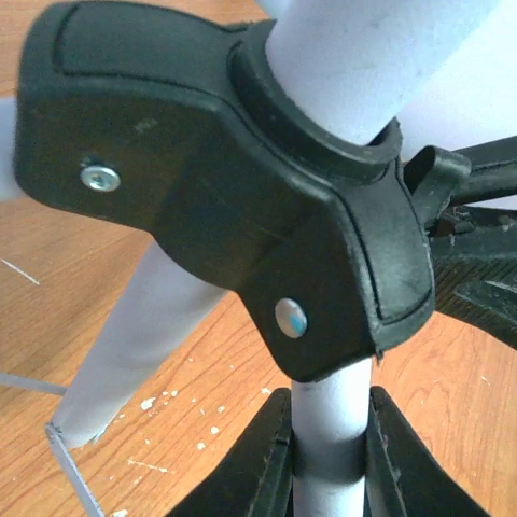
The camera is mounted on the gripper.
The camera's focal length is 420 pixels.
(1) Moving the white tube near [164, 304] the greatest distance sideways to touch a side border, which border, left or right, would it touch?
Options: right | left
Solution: right
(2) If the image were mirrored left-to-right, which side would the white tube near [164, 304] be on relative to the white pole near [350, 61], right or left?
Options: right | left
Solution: right
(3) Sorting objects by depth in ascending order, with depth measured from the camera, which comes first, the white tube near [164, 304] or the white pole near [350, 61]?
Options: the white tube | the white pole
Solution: the white pole
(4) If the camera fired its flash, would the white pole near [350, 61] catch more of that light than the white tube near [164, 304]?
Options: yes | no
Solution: yes
